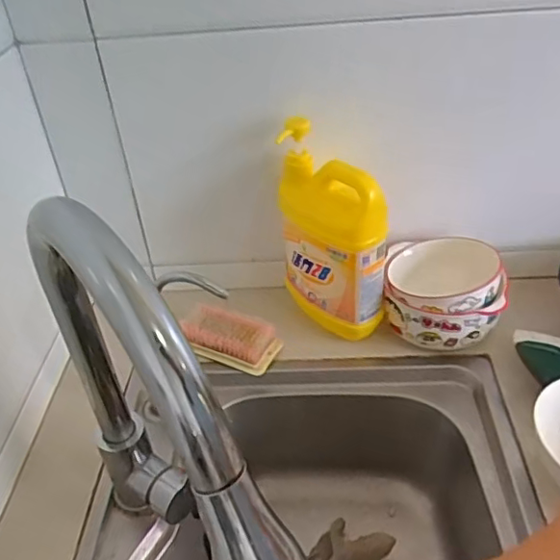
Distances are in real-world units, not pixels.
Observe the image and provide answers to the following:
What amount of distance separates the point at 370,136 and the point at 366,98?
0.072 meters

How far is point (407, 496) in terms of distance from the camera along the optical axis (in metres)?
0.741

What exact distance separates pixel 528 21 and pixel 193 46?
0.360 meters

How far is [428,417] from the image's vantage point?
689 mm

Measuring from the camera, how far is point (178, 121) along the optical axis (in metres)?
0.714

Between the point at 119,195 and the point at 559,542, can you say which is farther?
the point at 119,195

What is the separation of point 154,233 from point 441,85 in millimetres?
409

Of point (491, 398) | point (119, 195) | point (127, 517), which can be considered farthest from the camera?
point (119, 195)

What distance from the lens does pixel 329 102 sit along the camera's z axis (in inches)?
29.65

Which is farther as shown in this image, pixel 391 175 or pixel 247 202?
pixel 391 175

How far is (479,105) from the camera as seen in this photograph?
2.511ft

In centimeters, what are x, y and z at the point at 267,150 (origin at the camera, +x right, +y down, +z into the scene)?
(-1.5, -16.1, 73.9)

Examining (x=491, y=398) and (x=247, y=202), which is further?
(x=247, y=202)

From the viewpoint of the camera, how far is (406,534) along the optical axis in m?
0.729

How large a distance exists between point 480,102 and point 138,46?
429 mm

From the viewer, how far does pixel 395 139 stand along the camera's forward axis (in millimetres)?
817

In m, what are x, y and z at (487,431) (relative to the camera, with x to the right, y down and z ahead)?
(0.221, 0.161, 0.632)

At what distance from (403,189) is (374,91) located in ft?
0.667

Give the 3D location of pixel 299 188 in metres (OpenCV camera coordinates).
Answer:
(0.022, -0.104, 0.672)

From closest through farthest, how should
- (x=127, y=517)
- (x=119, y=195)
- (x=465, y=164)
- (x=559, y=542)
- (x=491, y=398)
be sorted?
1. (x=559, y=542)
2. (x=127, y=517)
3. (x=491, y=398)
4. (x=119, y=195)
5. (x=465, y=164)

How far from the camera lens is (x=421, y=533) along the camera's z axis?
0.716m

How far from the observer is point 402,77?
0.714 meters

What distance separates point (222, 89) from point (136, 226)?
21.0 centimetres
